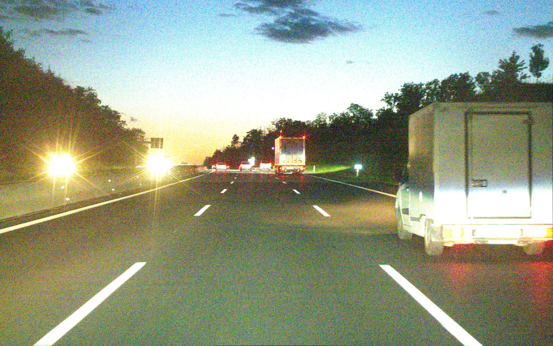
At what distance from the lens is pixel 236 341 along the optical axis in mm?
8165

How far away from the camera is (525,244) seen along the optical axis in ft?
43.7

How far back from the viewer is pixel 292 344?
8039 mm

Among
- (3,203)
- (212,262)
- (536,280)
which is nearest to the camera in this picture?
(536,280)

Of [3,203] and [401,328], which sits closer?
[401,328]

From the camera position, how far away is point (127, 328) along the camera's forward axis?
28.8 ft

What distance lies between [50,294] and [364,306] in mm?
3472

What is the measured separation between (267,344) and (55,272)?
558 centimetres

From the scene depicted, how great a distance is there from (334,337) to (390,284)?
3.69m

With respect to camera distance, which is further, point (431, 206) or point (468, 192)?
point (431, 206)

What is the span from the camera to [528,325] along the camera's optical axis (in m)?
9.05

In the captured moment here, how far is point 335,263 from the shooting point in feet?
47.2

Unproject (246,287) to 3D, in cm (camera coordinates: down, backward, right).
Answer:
(137, -1158, -34)

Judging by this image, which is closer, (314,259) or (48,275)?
(48,275)

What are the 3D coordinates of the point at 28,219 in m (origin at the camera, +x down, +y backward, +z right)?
(1.19, -23.85, -5.96)

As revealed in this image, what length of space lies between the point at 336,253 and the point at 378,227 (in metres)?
5.83

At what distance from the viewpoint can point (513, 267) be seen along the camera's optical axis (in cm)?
1337

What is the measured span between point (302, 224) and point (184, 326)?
1358cm

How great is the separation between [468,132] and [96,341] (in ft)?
22.6

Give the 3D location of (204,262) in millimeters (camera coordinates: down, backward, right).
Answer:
(1334, -14252, -1011)

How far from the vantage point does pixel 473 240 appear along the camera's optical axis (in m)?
13.4

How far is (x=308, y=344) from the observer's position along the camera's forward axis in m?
8.05

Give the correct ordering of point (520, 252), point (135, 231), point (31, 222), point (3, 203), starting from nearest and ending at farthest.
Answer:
point (520, 252), point (135, 231), point (31, 222), point (3, 203)
